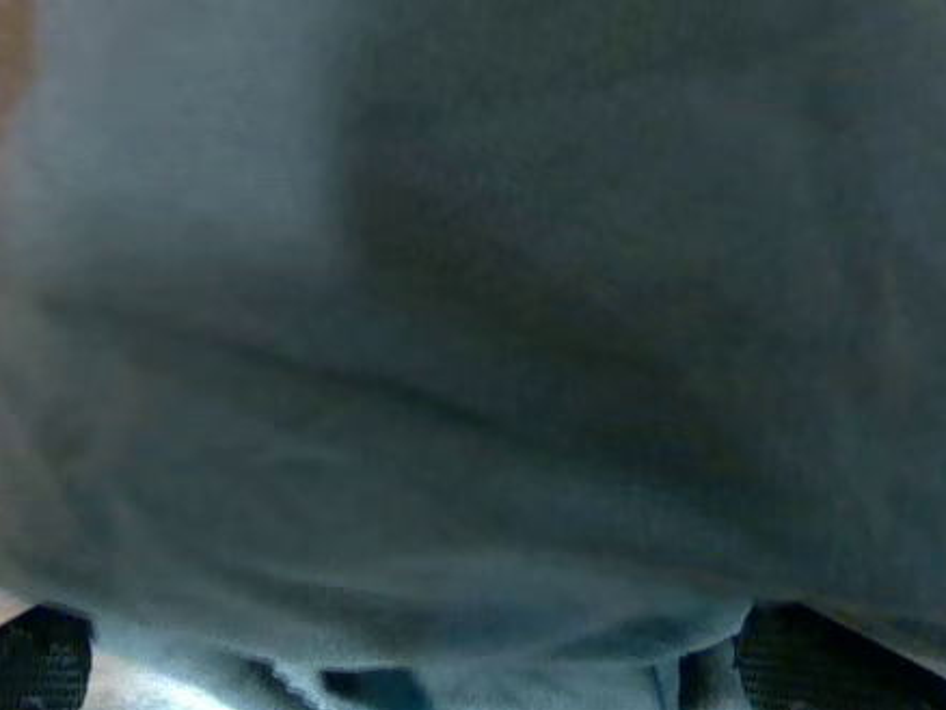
[INFO] jaw alignment to the grey cloth located at column 545, row 316 (meters; count right and up as positive): 0.022, 0.031
